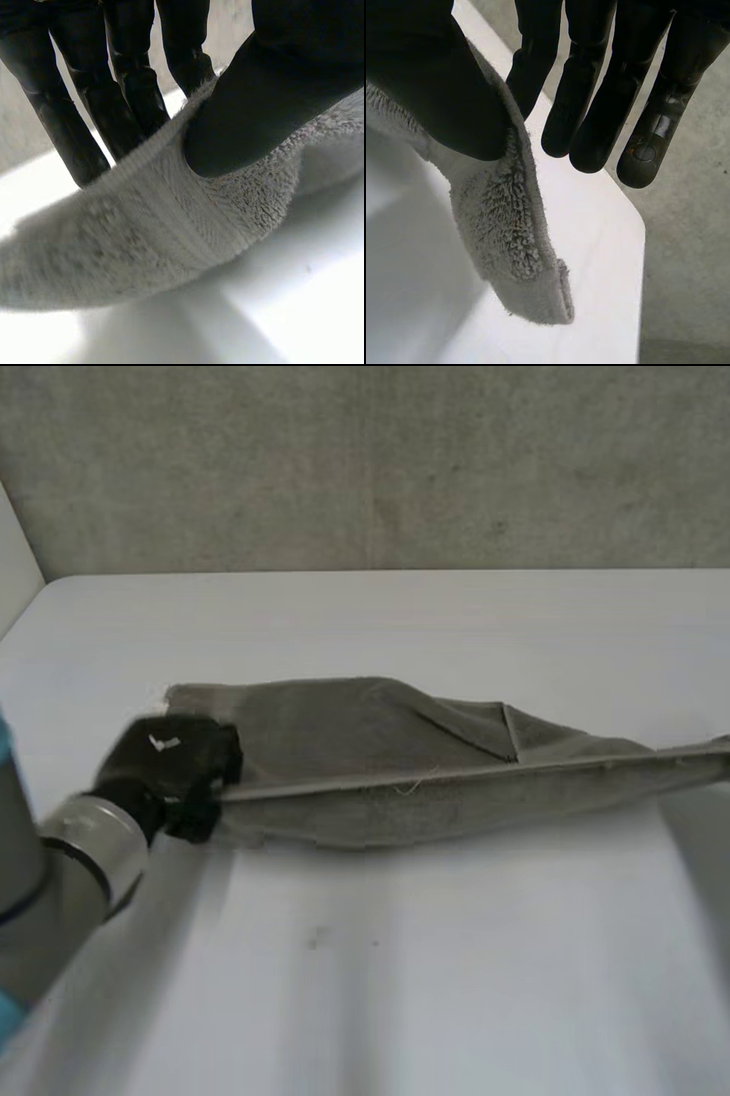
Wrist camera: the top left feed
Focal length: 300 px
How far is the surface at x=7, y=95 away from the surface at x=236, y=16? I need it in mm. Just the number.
601
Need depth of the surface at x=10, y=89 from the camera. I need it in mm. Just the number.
584
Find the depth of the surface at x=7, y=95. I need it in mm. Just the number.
585
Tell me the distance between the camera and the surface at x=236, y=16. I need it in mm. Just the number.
797
